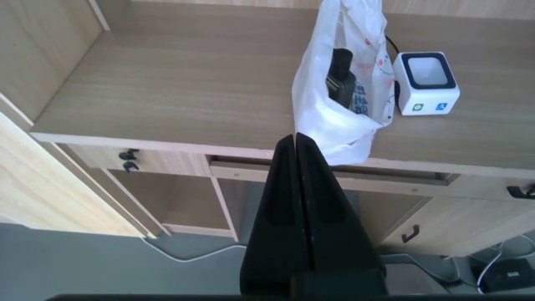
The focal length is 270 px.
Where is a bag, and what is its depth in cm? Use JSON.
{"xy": [348, 138], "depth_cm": 42.8}
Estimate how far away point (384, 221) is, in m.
0.89
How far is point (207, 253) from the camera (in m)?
1.11
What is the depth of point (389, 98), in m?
0.48
